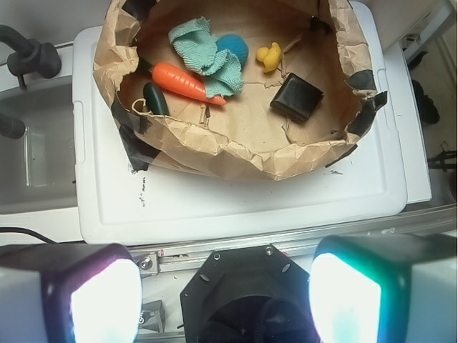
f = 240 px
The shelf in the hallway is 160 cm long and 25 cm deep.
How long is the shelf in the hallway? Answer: 160 cm
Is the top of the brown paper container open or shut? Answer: Open
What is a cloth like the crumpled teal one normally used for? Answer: It is normally used for wiping or drying things.
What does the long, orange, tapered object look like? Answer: A carrot
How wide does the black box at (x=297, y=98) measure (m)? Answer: 0.049
